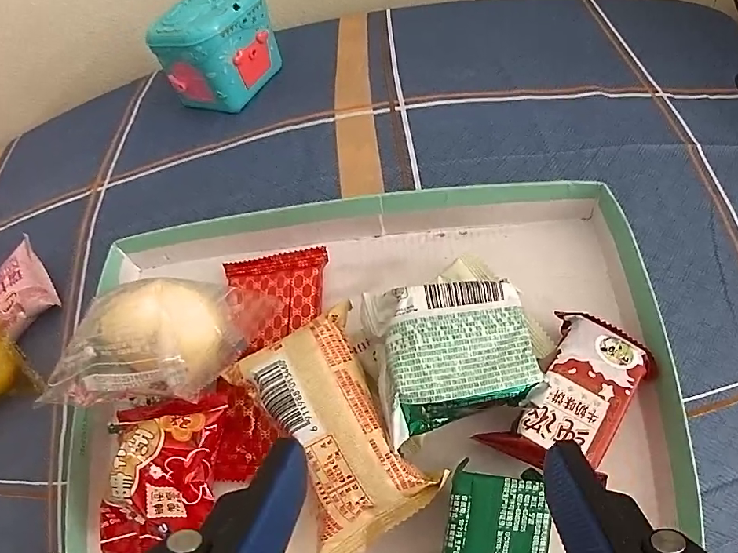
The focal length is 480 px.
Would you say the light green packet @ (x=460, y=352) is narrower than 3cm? No
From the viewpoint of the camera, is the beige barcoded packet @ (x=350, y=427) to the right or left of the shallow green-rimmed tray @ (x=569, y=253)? Left
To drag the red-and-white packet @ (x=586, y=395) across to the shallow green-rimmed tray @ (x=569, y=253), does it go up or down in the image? Up
